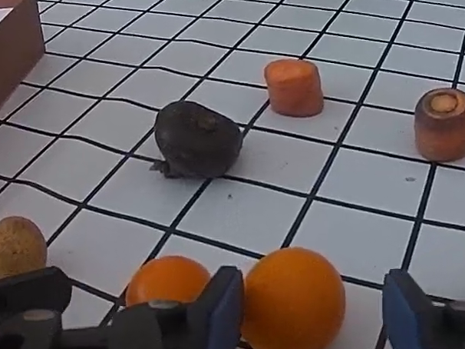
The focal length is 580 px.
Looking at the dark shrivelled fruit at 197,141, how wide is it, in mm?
about 39 mm
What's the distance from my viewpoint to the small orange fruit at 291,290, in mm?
about 152 mm
